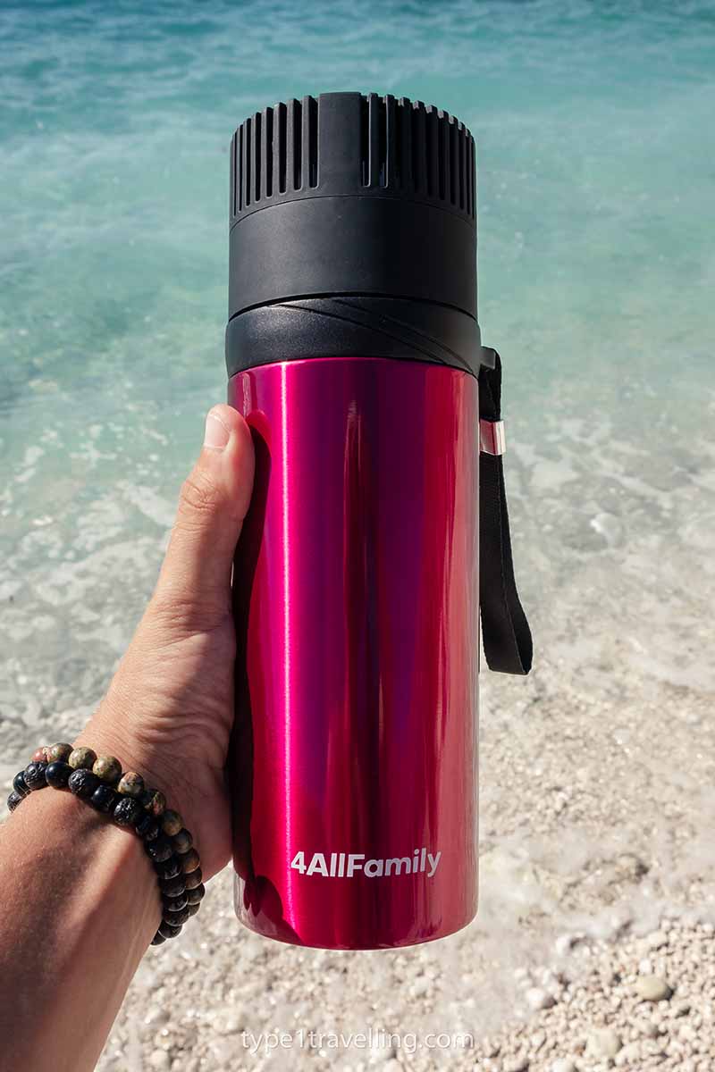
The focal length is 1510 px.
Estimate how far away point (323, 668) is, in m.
0.45
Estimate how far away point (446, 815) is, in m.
0.46
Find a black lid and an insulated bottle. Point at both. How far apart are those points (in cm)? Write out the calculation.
Black lid: pixel (353, 209), depth ≈ 44.2 cm
Insulated bottle: pixel (361, 518), depth ≈ 44.3 cm
Offset in the image plane ≈ 9.0 cm
Depth offset = 44.3 − 44.2 = 0.1 cm
Distance = √(offset in the image plane² + depth offset²) = √(9.0² + 0.1²) = 9.0 cm
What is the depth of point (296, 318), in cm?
44.5
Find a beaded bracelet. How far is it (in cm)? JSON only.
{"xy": [130, 816], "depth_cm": 45.8}
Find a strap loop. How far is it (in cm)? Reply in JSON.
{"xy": [499, 547], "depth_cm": 53.2}
